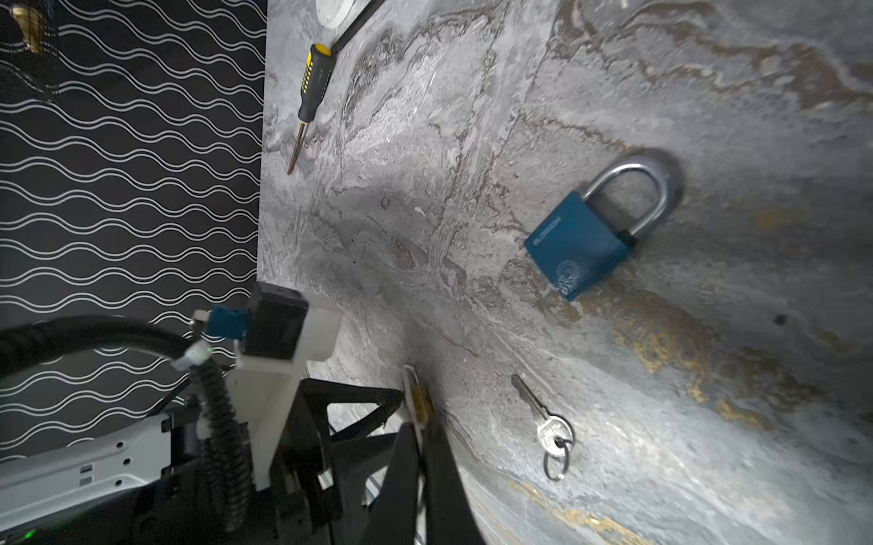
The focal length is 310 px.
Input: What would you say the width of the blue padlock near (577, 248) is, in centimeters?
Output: 3.4 centimetres
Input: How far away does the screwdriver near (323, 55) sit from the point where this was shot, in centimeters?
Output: 34.8 centimetres
